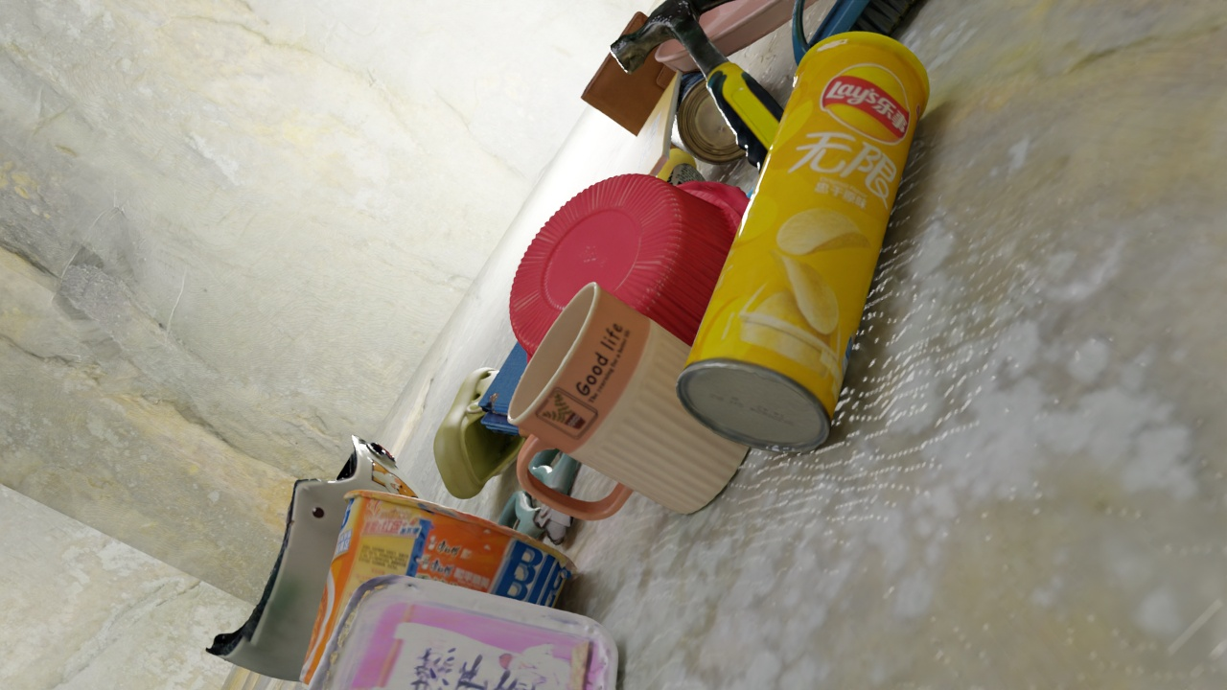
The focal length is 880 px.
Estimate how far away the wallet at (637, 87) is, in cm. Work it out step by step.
Edge pixels: (645, 14), (587, 104)
True span parallel to the image plane: about 11.1 cm
Apparent span = sqrt((645 - 587)^2 + (104 - 14)^2) = 107 px
Distance from the camera = focal length * true span / apparent span = 880 * 11.1 / 107 = 91.3 cm
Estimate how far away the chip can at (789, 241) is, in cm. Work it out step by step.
Edge pixels: (866, 31), (741, 443)
True span parallel to the image plane: about 20.8 cm
Apparent span = sqrt((866 - 741)^2 + (443 - 31)^2) = 431 px
Distance from the camera = focal length * true span / apparent span = 880 * 20.8 / 431 = 42.5 cm
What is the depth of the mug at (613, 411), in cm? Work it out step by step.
Edge pixels: (540, 343), (737, 471)
True span parallel to the image plane: about 12.4 cm
Apparent span = sqrt((737 - 540)^2 + (471 - 343)^2) = 235 px
Distance from the camera = focal length * true span / apparent span = 880 * 12.4 / 235 = 46.4 cm
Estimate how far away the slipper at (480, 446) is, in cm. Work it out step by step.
Edge pixels: (477, 369), (477, 494)
True span parallel to the image plane: about 12.4 cm
Apparent span = 494 - 369 = 125 px
Distance from the camera = focal length * true span / apparent span = 880 * 12.4 / 125 = 87.3 cm
